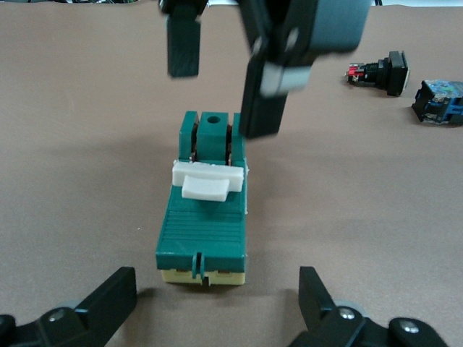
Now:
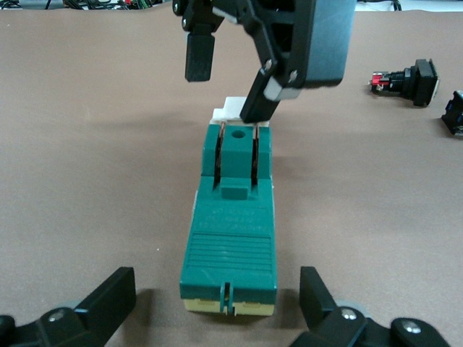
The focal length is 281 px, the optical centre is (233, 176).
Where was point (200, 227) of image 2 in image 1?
[176, 204]
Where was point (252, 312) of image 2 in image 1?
[225, 282]
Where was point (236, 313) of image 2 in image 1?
[210, 283]
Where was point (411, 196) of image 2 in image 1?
[378, 178]
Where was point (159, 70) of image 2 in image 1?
[143, 63]
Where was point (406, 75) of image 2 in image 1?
[380, 66]
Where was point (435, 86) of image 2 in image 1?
[406, 76]
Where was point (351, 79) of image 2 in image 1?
[329, 70]
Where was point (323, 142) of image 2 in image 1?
[299, 129]
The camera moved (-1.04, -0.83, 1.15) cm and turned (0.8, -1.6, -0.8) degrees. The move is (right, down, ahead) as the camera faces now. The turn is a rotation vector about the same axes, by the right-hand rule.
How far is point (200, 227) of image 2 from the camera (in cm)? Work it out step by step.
Match in image 1: (176, 204)
Lens distortion: small
Corrected for the turn = (176, 204) rotated by (-0.8, 1.6, 0.8) degrees = (184, 207)
Shift in y = 207 - 227 = -20 px
Pixels from centre = 207 - 176 = 31 px
Depth = (focal length * move down - pixels from centre * move ahead) / shift = (281 * (-0.83) - 31 * 1.15) / (-20) = (-233.23 - 35.65) / (-20) = -268.88 / (-20) = 13.4 cm
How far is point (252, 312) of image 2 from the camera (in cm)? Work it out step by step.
Match in image 1: (225, 282)
Lens distortion: small
Corrected for the turn = (225, 282) rotated by (-0.8, 1.6, 0.8) degrees = (231, 286)
Shift in y = 286 - 312 = -26 px
Pixels from centre = 286 - 176 = 110 px
Depth = (focal length * move down - pixels from centre * move ahead) / shift = (281 * (-0.83) - 110 * 1.15) / (-26) = (-233.23 - 126.5) / (-26) = -359.73 / (-26) = 13.8 cm
